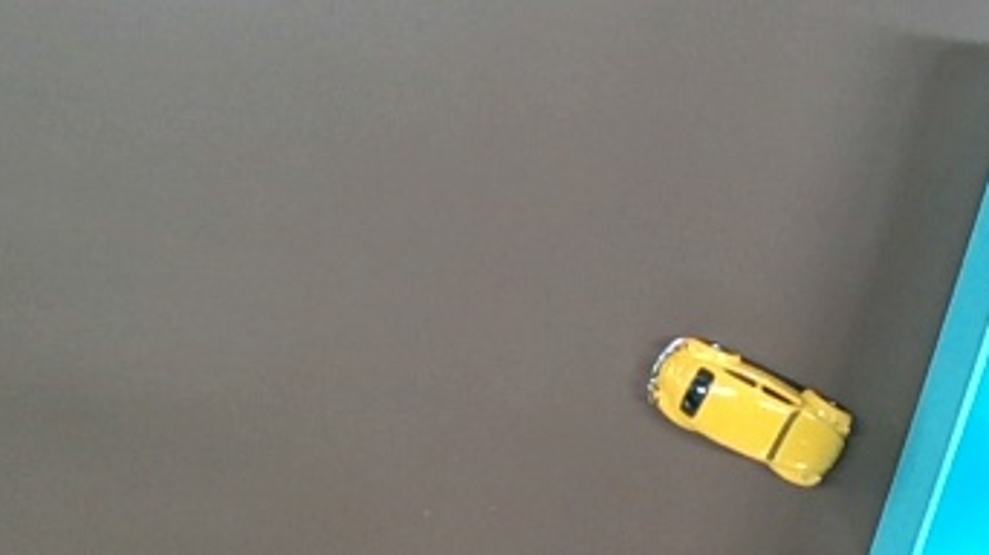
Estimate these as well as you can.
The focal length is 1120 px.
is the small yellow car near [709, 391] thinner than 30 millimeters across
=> no
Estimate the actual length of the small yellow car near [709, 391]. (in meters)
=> It measures roughly 0.110 meters.
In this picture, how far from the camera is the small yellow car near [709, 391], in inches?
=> 22.8 inches, roughly.
